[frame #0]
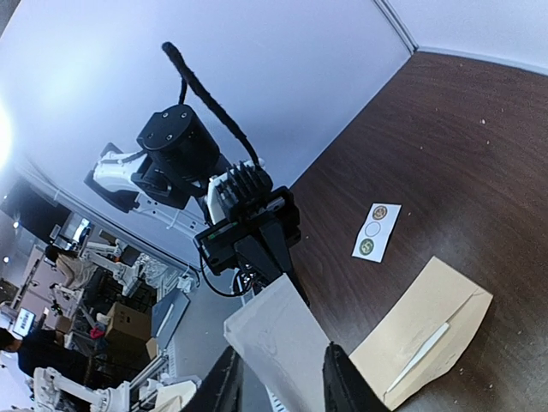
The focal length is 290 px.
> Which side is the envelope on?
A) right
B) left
A
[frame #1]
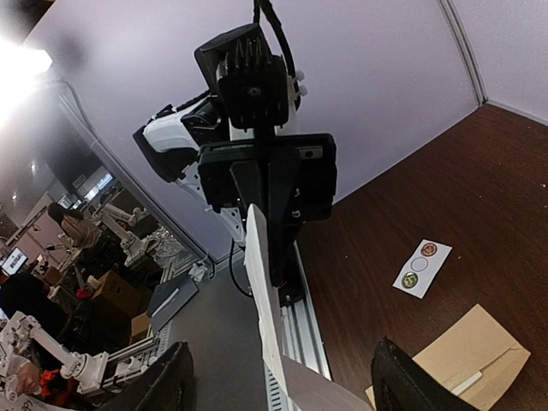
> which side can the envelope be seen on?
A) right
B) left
A
